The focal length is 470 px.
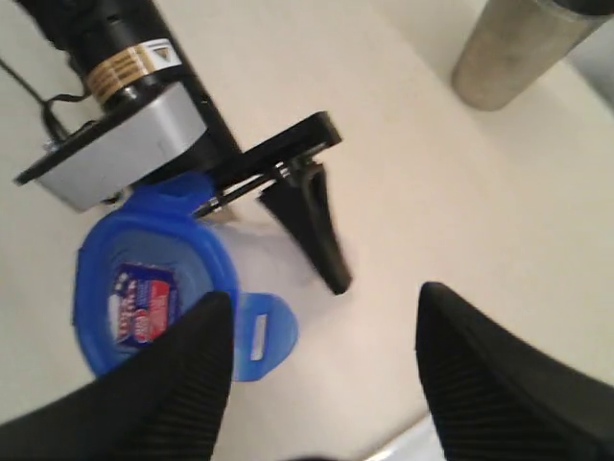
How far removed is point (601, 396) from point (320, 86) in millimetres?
400

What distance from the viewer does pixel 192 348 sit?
86mm

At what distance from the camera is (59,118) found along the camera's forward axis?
0.40 meters

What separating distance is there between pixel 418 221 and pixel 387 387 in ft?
0.45

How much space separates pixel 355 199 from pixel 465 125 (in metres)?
0.13

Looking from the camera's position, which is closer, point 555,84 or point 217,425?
point 217,425

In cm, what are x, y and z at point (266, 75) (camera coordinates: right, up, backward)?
(-3.7, 12.6, -43.7)

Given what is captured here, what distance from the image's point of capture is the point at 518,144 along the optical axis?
0.44 meters

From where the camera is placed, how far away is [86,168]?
8.36 inches

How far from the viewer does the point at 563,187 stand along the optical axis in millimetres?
431

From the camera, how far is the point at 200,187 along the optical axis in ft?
0.81

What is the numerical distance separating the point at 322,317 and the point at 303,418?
7.3cm

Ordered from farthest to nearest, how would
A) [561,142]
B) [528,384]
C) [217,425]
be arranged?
[561,142], [217,425], [528,384]

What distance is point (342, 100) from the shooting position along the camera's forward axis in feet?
1.44

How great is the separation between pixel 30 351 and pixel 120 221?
187 mm

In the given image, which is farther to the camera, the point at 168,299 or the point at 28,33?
the point at 28,33

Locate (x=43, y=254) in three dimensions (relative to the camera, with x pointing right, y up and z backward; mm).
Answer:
(-201, -32, -365)

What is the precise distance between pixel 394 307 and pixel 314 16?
11.36 inches

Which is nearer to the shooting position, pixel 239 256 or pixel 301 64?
pixel 239 256

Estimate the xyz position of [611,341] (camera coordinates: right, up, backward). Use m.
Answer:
(0.246, -0.104, -0.385)

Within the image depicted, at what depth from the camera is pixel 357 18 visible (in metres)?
0.47

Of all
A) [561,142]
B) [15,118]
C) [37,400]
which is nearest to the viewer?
[37,400]

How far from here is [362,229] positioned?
396mm
